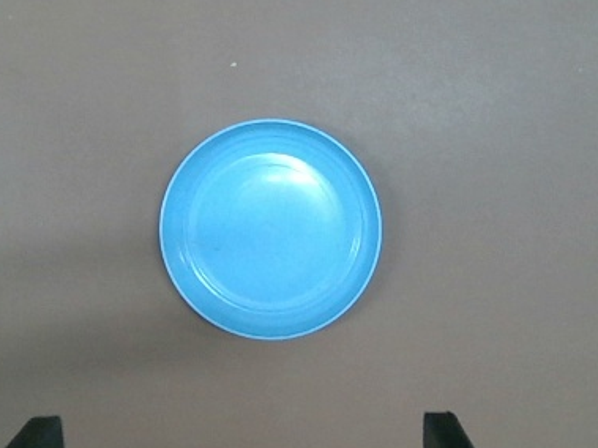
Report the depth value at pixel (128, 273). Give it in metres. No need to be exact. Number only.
0.57
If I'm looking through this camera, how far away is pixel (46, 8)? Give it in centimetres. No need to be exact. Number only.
54
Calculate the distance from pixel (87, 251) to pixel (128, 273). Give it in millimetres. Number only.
44
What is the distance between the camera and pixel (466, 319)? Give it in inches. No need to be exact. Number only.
23
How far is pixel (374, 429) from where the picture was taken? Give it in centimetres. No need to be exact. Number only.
59
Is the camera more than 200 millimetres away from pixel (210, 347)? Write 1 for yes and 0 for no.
1
